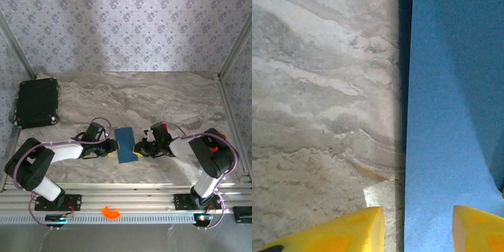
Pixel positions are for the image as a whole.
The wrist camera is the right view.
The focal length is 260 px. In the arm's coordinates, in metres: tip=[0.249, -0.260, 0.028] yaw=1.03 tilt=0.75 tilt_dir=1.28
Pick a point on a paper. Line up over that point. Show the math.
Paper: at (469, 85)
Going straight down, the gripper lands at: (393, 203)
Gap right in the picture: about 0.042 m
Gap up in the picture: about 0.045 m
Picture right, in the arm's axes = (cos(yaw), sin(yaw)) = (cos(1.03), sin(1.03)) = (0.515, 0.857)
Picture up, in the arm's axes = (-sin(yaw), cos(yaw)) = (-0.857, 0.515)
Move = gap right * picture right + gap up * picture up = 0.042 * (0.515, 0.857) + 0.045 * (-0.857, 0.515) = (-0.017, 0.059) m
Goal = tip + move = (0.249, -0.260) + (-0.017, 0.059) = (0.232, -0.201) m
Length of the move = sqrt((-0.017)^2 + 0.059^2) = 0.061 m
Lined up already (within 0.02 m)? 0.061 >= 0.02, so no
